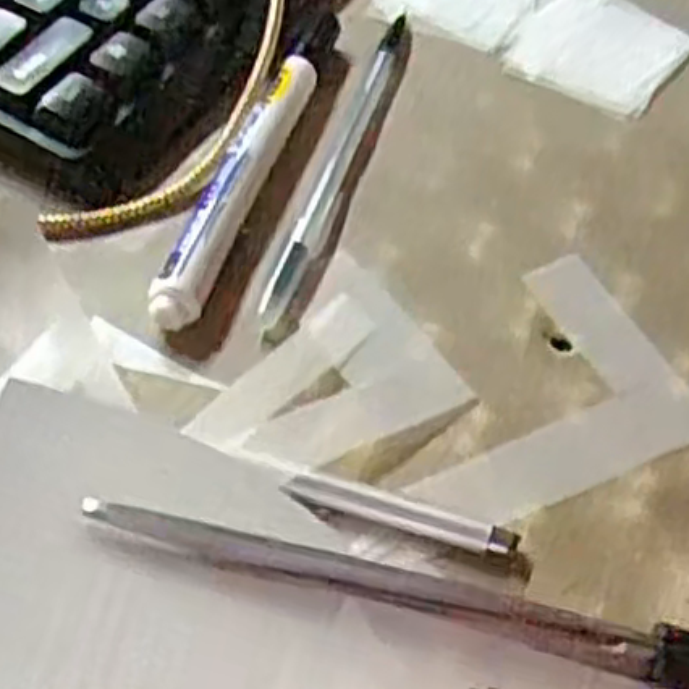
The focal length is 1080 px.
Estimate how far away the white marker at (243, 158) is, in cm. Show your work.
Opposite edges: (326, 20), (166, 335)
True size across the line of sight ≈ 11.1 cm
Size in pixels = √((326 - 166)² + (335 - 20)²) = 353 px
Depth = focal length · true size / size in pixels = 1080 · 11.1 / 353 = 34.0 cm
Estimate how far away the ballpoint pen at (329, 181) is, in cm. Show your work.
Opposite edges: (407, 20), (268, 343)
True size across the line of sight ≈ 11.3 cm
Size in pixels = √((407 - 268)² + (343 - 20)²) = 352 px
Depth = focal length · true size / size in pixels = 1080 · 11.3 / 352 = 34.7 cm
